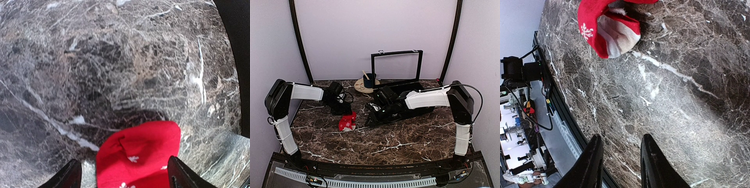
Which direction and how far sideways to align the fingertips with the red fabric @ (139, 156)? right by 1.3 centimeters
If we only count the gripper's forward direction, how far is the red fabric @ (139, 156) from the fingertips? roughly 1.2 centimeters
